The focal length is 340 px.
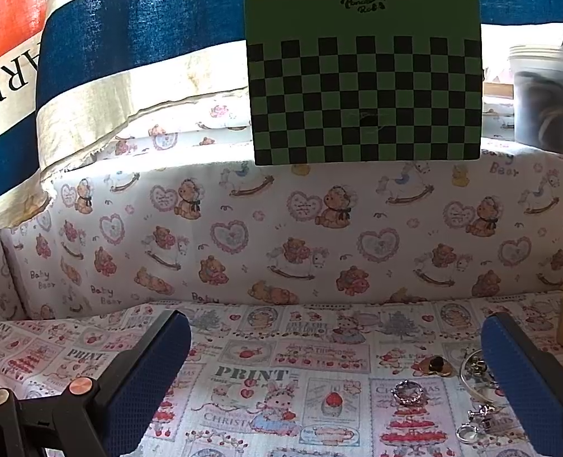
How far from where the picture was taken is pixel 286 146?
0.811 feet

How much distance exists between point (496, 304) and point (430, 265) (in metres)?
0.08

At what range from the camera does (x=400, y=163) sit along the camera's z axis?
257mm

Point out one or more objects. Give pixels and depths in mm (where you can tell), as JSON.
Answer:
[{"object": "sparkly silver ring", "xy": [409, 391]}, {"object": "green checkered tissue box", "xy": [364, 80], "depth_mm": 217}, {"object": "silver key-ring charm", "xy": [480, 424]}, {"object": "cloudy plastic tub", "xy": [550, 98], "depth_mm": 225}, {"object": "pink-and-white cotton tablecloth", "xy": [279, 455], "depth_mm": 166}, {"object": "thin metal bangle", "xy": [476, 370]}]

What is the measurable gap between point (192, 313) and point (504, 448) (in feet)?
0.94

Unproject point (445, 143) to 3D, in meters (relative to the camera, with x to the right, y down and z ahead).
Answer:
(0.119, -0.062, 0.225)

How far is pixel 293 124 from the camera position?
23.9cm

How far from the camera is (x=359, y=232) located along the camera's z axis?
0.937 feet

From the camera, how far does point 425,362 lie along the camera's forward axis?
226mm

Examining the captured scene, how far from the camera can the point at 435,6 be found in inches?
7.25

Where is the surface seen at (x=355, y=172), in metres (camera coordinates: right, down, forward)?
(0.059, -0.045, 0.265)

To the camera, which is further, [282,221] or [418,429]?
[282,221]

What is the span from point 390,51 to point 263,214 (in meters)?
0.17

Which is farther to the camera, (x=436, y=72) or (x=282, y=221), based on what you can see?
(x=282, y=221)

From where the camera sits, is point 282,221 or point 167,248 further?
point 167,248

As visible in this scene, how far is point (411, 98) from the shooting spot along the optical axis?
0.709 feet

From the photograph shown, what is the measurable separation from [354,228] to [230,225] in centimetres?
10.8

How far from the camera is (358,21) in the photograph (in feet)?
0.66
